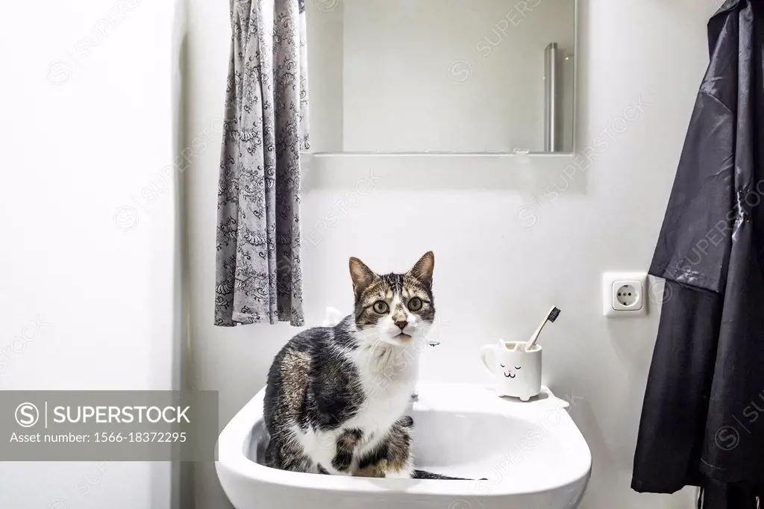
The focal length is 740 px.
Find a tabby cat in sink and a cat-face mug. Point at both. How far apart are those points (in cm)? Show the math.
Tabby cat in sink: pixel (353, 381), depth ≈ 110.8 cm
Cat-face mug: pixel (513, 369), depth ≈ 128.6 cm
Offset in the image plane ≈ 27.3 cm
Depth offset = 128.6 - 110.8 = 17.8 cm
Straight-line distance = √(offset in the image plane² + depth offset²) = √(27.3² + 17.8²) = 32.6 cm
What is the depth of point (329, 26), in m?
1.409
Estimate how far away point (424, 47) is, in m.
1.387
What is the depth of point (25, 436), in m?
1.000
